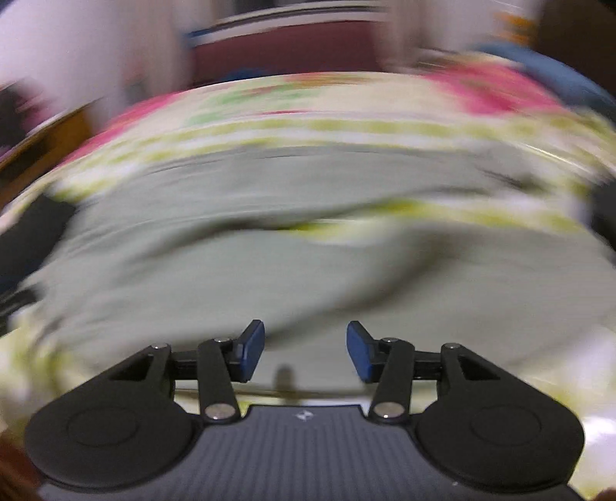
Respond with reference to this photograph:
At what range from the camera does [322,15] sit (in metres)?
1.596

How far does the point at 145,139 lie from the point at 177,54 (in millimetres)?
1890

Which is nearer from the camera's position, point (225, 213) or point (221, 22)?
point (225, 213)

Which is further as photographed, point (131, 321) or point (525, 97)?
point (525, 97)

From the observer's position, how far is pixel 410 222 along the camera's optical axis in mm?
277

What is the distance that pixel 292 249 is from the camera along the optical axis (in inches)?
10.34

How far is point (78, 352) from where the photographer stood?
19.3 centimetres

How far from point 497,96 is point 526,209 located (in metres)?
0.506

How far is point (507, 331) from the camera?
0.597ft

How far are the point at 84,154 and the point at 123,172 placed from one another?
513mm

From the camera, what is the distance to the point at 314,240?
0.269m

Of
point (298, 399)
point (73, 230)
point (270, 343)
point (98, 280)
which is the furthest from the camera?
point (73, 230)

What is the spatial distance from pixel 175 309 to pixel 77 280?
0.169 m

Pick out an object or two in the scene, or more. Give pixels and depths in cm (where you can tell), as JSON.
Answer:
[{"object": "pants", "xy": [308, 277], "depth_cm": 23.8}, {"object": "black garment", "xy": [30, 238]}]

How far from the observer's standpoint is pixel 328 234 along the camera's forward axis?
275mm

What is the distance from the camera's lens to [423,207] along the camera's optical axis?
0.295 meters

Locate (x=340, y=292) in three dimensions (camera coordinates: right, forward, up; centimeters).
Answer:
(2.9, 22.6, -2.8)

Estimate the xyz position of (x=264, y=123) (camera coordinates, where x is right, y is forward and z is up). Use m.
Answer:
(-0.086, 0.581, 0.297)
